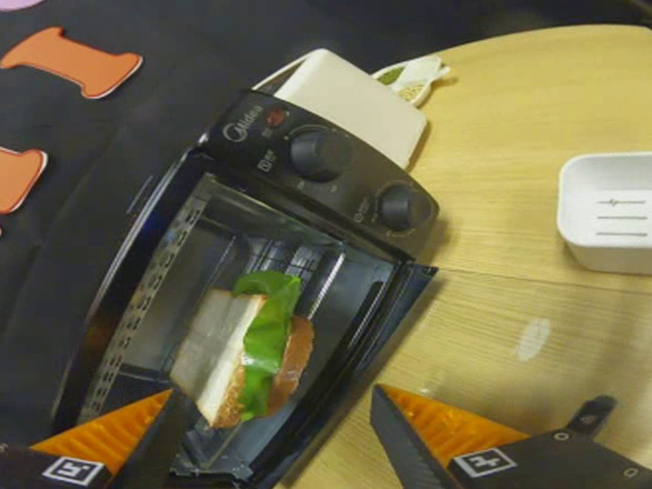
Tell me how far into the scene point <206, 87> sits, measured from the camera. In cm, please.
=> 68.7 cm
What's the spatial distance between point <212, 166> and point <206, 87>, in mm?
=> 642 mm
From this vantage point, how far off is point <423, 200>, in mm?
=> 256 mm
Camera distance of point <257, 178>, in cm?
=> 19.2 cm
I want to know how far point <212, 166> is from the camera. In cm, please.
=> 18.0 cm
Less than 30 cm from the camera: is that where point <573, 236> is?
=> yes
